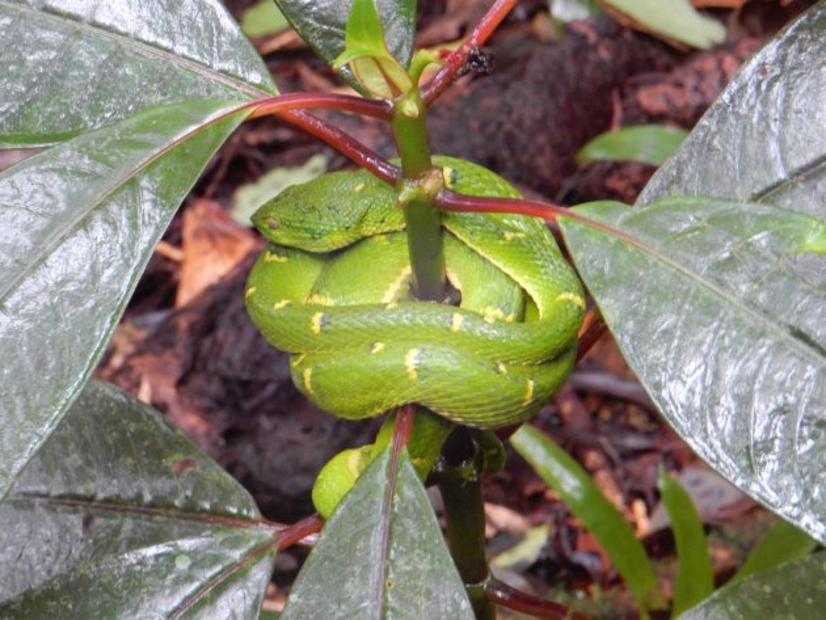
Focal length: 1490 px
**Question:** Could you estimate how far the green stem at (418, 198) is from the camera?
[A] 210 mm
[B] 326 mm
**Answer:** B

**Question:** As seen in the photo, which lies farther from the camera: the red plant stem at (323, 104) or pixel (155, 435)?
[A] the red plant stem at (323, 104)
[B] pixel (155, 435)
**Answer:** B

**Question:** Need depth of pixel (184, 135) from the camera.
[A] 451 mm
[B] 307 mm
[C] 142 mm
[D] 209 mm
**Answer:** B

